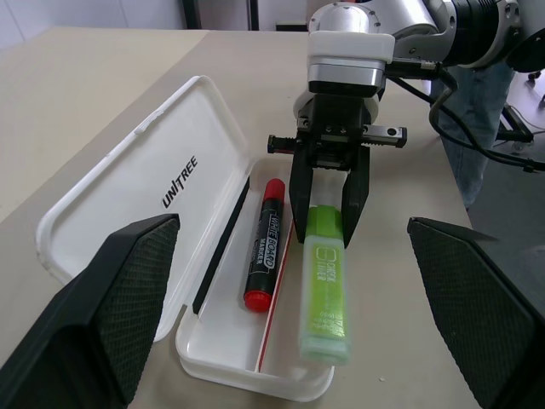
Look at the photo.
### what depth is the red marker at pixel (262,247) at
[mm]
236

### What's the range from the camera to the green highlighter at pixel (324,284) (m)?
0.189

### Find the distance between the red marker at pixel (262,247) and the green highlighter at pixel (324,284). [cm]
6.1

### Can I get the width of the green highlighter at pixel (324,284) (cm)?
2.4

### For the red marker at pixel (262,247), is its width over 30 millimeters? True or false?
False

